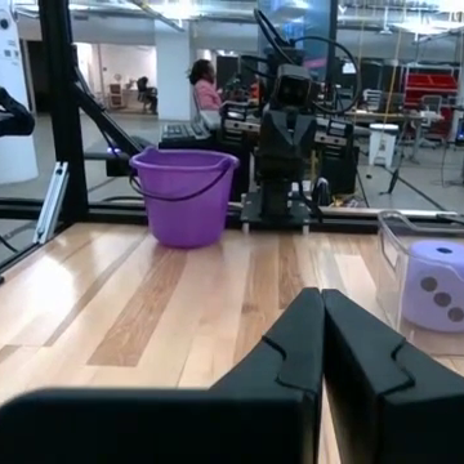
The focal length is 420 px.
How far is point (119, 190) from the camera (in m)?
0.970
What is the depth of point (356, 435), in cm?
7.3
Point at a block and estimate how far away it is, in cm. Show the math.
Location: (441, 298)
Edges: (435, 330), (451, 243)
Apparent size = √((451 − 435)² + (330 − 243)²) = 88 px
Actual size ≈ 9.9 cm
Distance from the camera = focal length × actual size / apparent size = 420 × 9.9 / 88 = 47.2 cm
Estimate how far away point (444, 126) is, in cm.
537.0
